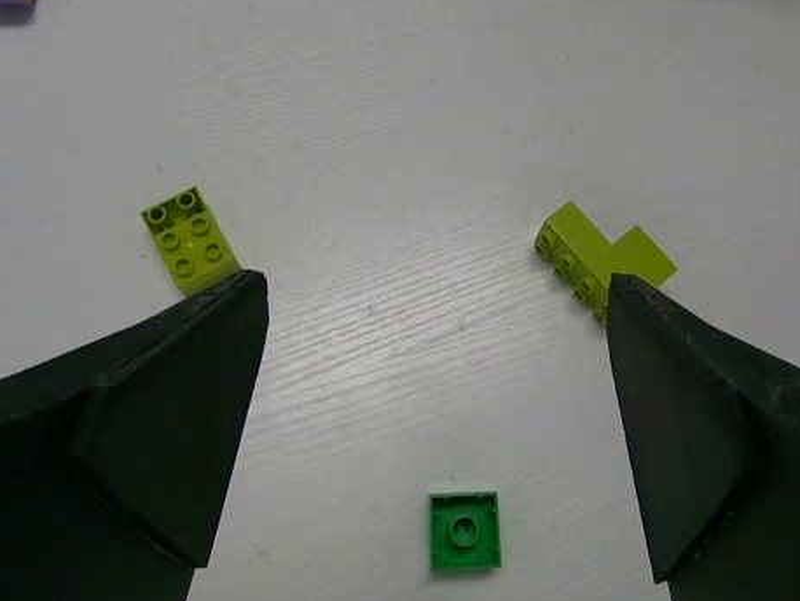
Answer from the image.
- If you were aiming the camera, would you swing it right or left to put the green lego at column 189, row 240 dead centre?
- Left.
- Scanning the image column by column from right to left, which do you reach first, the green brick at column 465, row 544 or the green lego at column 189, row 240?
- The green brick.
